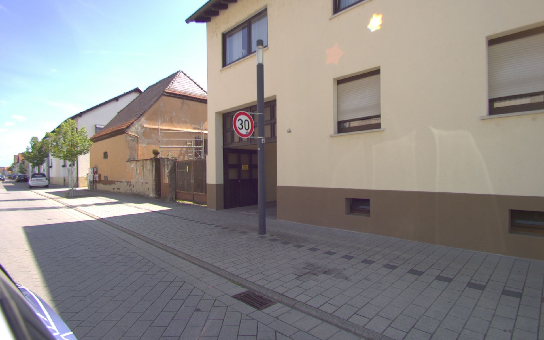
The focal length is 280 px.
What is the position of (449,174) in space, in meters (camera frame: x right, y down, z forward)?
(3.32, 0.09, 5.18)

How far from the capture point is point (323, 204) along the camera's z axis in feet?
23.4

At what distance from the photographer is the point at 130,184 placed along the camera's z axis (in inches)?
702

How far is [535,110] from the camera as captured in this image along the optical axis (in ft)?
14.2

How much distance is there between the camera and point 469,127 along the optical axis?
4.91 metres

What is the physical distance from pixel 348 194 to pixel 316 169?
3.52ft

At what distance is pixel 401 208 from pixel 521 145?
214 centimetres

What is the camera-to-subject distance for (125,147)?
1852 cm

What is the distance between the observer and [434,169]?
5.34 m

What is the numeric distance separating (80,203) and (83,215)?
4.44 meters

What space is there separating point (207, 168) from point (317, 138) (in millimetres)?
5368

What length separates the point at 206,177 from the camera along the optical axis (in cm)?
1192

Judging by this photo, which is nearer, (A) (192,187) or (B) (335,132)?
(B) (335,132)

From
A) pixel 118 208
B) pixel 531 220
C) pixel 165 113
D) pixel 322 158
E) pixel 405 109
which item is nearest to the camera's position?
pixel 531 220

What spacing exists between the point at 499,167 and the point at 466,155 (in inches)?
19.4

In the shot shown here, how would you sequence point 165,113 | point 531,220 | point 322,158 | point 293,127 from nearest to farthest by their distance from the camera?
point 531,220 → point 322,158 → point 293,127 → point 165,113

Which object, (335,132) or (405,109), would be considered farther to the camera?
(335,132)

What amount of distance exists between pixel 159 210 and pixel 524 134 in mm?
10271

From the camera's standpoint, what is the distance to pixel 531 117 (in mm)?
4377

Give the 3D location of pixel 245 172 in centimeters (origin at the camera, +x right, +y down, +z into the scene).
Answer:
(-93, 14, 1189)

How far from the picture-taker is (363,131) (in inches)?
249

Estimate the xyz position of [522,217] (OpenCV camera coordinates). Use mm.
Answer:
(4169, 769, 4631)

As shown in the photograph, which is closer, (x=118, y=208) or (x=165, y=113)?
(x=118, y=208)
